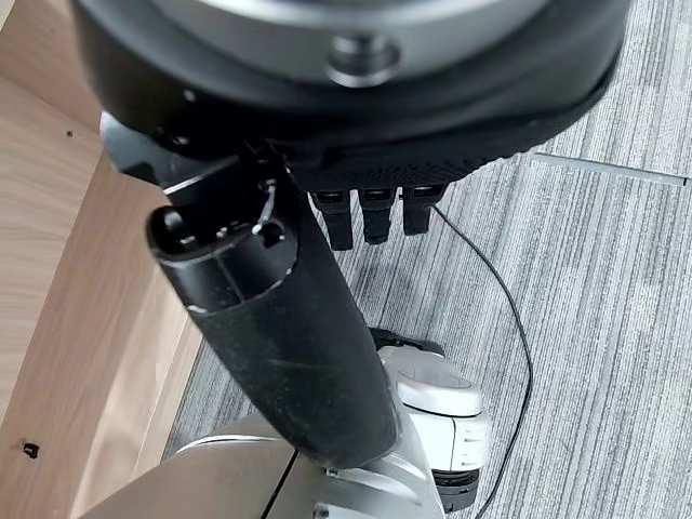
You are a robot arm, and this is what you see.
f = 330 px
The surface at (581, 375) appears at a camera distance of 21 inches.
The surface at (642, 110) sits 22 inches from the camera.
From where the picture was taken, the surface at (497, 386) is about 22 inches away.
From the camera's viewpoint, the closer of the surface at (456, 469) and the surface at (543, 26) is the surface at (543, 26).
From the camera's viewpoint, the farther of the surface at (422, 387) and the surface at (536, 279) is the surface at (536, 279).
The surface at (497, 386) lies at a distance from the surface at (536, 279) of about 8 inches.
